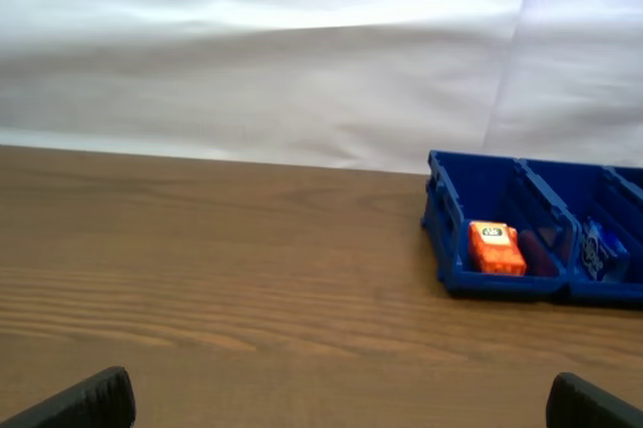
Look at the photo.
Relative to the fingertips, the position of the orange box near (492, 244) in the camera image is higher.
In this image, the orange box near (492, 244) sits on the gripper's right.
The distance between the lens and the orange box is 381 mm.
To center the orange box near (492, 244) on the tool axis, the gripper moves 125 mm to the right and 100 mm down.
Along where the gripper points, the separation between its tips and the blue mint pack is 292 mm.
